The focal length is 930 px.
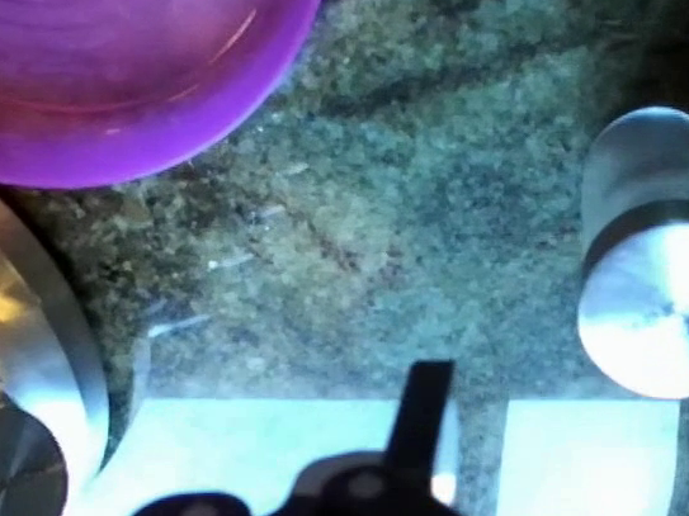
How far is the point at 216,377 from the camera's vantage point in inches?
13.54

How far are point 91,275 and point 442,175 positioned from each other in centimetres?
12.6

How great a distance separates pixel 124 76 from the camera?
11.73 inches

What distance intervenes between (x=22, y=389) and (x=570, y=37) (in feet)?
0.681

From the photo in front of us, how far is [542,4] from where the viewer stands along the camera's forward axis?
0.262m

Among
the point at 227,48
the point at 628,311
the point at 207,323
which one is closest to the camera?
the point at 628,311

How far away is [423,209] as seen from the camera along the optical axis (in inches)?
11.72

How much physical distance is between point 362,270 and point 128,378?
9.9 cm

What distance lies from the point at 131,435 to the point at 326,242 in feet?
0.376

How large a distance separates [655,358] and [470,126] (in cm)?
10.7

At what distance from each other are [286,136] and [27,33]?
0.257ft

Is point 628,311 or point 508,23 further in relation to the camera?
point 508,23

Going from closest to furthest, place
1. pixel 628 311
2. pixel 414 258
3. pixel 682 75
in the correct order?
1. pixel 628 311
2. pixel 682 75
3. pixel 414 258

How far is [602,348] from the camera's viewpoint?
0.674ft

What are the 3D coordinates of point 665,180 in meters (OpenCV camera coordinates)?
(0.074, -0.018, 0.209)

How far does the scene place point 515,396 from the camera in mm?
320

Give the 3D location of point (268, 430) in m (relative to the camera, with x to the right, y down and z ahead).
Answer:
(-0.027, 0.063, 0.350)

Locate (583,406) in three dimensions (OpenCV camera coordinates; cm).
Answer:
(8.3, 5.2, 31.6)

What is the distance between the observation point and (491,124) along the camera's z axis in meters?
0.281

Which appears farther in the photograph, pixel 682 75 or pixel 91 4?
pixel 91 4

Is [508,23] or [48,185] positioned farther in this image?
[48,185]

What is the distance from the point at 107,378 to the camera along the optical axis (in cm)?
35.4

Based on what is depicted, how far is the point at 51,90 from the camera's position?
30.6 cm
